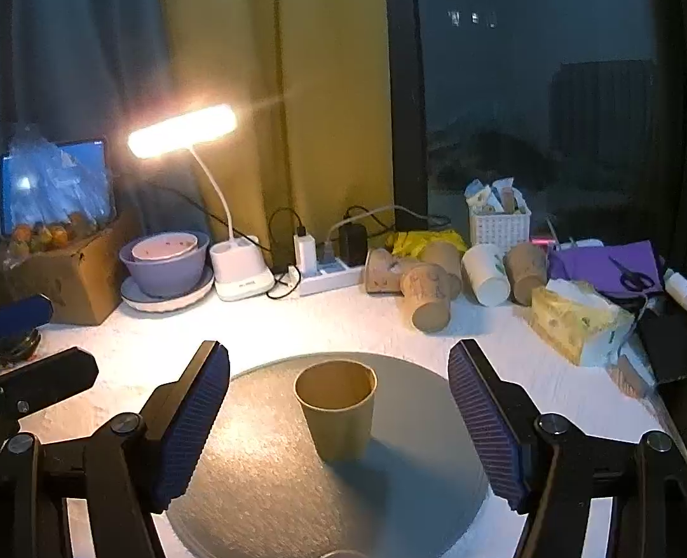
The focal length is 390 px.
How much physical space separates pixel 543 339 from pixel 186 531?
0.459 m

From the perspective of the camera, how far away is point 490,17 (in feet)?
2.013

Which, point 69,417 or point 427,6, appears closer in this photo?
point 69,417

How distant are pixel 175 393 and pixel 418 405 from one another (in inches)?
13.59

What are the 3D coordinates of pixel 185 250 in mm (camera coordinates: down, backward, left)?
(-43, -609, 260)

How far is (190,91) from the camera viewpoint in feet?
1.784

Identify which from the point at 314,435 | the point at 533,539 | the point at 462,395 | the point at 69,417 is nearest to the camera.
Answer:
the point at 533,539

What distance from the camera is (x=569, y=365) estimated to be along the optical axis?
0.410 m

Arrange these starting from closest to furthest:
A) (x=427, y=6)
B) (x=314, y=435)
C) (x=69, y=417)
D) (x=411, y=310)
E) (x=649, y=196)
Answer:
(x=314, y=435), (x=69, y=417), (x=411, y=310), (x=427, y=6), (x=649, y=196)

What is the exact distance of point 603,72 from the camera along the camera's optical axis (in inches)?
28.15

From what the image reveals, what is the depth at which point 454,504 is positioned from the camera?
277 millimetres

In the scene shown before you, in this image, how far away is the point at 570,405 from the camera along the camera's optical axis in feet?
1.160

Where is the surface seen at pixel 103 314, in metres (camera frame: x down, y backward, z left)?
(0.069, -0.569, 0.401)

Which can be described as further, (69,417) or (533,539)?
(69,417)

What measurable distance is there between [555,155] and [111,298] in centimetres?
97.0

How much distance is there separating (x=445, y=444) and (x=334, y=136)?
0.493m

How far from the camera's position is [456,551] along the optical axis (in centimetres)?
23.7

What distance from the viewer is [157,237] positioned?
0.673 metres

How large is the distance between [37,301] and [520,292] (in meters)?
0.570

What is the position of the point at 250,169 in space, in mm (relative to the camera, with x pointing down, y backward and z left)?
(-181, -622, 156)

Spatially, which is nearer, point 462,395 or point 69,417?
point 462,395

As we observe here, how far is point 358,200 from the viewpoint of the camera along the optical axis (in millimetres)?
680

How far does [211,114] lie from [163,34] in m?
0.217
